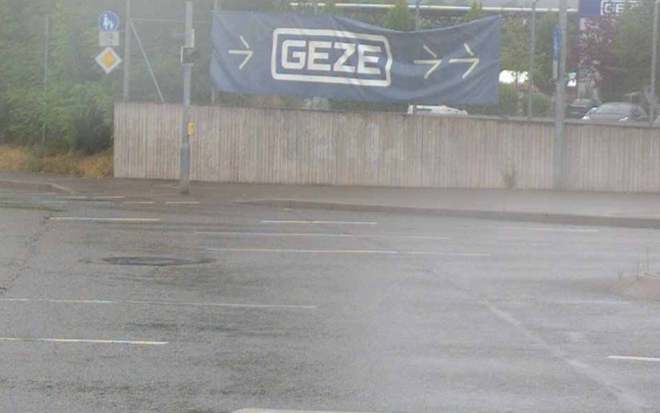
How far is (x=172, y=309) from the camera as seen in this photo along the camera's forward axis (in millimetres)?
18186

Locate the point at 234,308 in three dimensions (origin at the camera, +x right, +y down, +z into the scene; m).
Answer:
(-0.72, 0.76, 18.31)

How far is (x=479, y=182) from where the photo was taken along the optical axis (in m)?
41.1

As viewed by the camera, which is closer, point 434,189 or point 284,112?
point 434,189

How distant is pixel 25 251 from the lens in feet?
82.4

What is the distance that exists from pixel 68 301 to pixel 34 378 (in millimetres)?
5272

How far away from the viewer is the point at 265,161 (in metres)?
44.6

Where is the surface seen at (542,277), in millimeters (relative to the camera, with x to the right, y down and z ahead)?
(1901, 630, 21680)

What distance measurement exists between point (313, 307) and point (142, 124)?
28.9 meters

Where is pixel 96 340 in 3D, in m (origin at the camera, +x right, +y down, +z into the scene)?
(-1.50, 0.85, 15.59)

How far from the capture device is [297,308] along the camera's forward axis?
18392mm

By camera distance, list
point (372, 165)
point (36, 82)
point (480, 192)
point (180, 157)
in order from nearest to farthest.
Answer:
point (480, 192), point (372, 165), point (180, 157), point (36, 82)

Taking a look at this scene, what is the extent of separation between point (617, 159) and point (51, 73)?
81.2 feet

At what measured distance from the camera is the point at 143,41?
47419 mm

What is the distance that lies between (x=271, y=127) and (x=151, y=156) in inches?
131

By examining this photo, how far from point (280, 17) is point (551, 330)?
28.3 metres

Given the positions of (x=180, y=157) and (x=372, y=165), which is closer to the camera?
(x=372, y=165)

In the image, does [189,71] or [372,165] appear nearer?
[372,165]

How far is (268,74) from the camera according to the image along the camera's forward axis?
44.7m

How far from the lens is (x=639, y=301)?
19.2 meters

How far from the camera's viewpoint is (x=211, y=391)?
42.6 ft

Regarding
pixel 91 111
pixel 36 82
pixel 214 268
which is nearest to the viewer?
pixel 214 268

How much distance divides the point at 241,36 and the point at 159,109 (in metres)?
2.49
